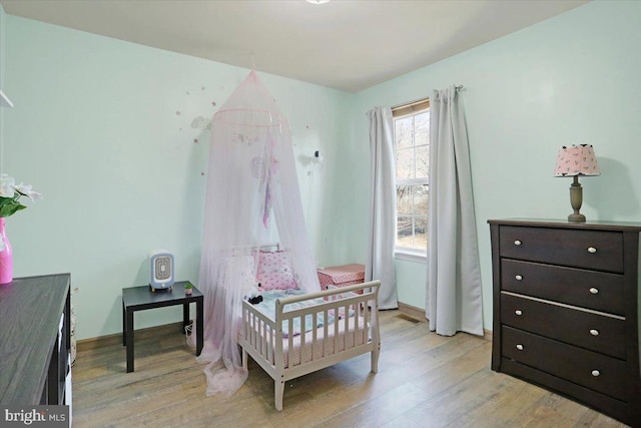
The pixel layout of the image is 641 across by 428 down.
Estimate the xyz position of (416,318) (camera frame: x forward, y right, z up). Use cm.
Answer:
(353, 101, -110)

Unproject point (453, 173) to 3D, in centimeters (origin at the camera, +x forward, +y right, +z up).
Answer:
(309, 123, 37)

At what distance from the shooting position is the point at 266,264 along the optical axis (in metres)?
3.04

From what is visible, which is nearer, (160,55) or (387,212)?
(160,55)

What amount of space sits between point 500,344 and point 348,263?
2.17 m

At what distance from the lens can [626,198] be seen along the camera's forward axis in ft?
7.27

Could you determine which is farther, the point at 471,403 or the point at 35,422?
the point at 471,403

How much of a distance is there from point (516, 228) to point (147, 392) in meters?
2.69

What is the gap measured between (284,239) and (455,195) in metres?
1.62

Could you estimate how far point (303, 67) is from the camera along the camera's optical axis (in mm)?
3457

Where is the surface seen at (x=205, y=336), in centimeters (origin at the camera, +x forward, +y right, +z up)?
(280, -97, -103)

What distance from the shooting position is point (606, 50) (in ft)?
7.55

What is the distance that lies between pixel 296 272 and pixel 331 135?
79.5 inches

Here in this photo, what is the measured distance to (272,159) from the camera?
2746mm

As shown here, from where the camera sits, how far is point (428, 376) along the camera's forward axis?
2377 mm

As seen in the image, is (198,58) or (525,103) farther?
(198,58)

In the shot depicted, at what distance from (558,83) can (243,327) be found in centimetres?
299

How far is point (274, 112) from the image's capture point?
2818mm

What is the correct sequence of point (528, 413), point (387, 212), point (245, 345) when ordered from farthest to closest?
1. point (387, 212)
2. point (245, 345)
3. point (528, 413)

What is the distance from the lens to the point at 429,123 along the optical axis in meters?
3.54

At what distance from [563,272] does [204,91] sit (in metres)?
3.29

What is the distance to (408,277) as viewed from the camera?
12.1ft

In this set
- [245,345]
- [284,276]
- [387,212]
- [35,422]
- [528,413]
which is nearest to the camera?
[35,422]
